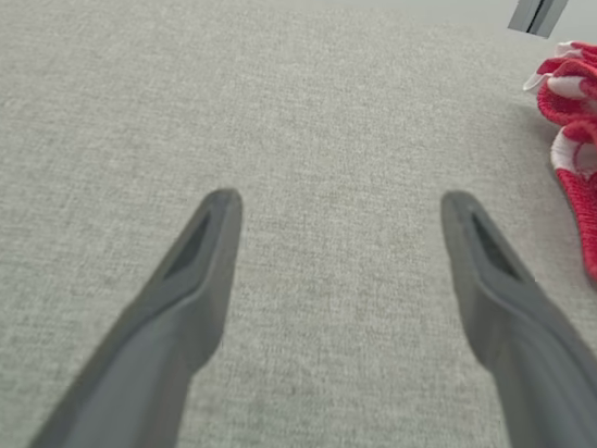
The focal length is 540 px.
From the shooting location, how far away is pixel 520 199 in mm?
232

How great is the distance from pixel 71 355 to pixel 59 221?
5.2 cm

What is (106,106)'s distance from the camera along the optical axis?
239 mm

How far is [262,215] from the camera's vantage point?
0.206m

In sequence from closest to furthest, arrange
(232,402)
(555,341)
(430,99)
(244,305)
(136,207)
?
1. (555,341)
2. (232,402)
3. (244,305)
4. (136,207)
5. (430,99)

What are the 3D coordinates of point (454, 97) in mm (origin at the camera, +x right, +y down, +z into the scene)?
(87, -71, 290)

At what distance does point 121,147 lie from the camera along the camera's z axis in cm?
22.2

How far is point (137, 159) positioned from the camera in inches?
8.61

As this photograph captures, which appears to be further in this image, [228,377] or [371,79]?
[371,79]

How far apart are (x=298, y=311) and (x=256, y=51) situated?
0.562 ft

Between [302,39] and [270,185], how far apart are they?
0.138 m

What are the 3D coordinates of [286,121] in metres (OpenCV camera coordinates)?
(-0.005, -0.048, 0.249)

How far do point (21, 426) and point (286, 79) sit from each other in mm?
192

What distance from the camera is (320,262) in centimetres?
19.4

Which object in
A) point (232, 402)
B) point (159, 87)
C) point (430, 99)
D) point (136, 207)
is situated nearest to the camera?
point (232, 402)

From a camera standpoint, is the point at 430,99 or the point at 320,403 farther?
the point at 430,99

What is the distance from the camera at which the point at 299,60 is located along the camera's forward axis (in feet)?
0.967

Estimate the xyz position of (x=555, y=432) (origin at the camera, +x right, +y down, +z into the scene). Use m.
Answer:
(0.029, 0.024, 0.061)

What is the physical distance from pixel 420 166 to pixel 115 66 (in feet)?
0.506

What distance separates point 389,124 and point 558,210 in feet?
0.291

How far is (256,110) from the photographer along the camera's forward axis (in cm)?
25.2

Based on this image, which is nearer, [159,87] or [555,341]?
[555,341]

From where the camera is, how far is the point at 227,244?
3.81 inches
